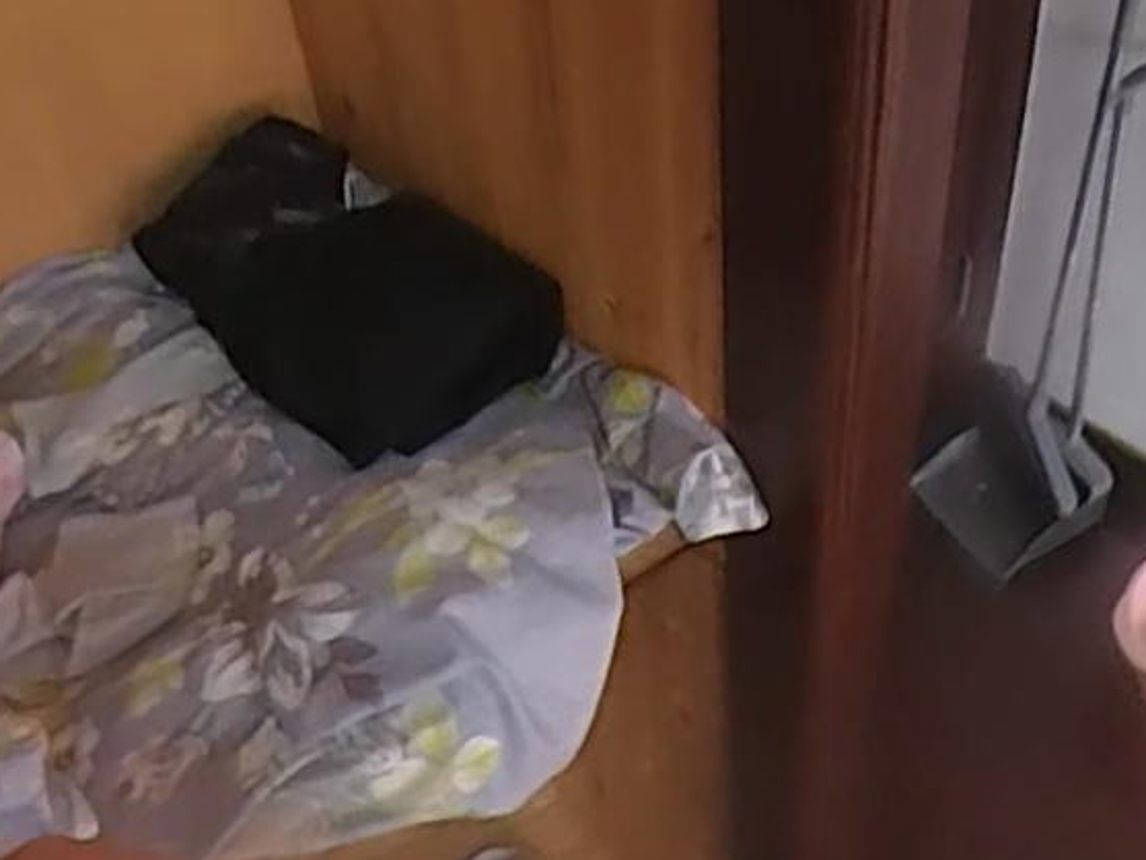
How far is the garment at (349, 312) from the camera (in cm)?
104.8
